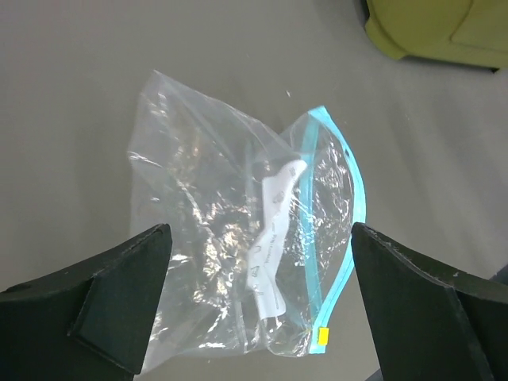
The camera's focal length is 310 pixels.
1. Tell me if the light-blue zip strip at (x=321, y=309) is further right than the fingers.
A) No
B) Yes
B
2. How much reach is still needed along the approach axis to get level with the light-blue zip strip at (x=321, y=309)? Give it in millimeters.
11 mm.
